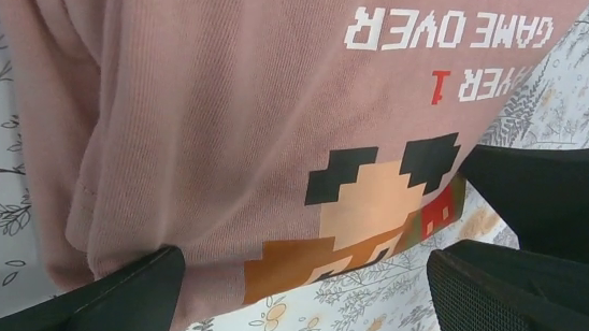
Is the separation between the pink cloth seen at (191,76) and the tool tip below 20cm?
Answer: yes
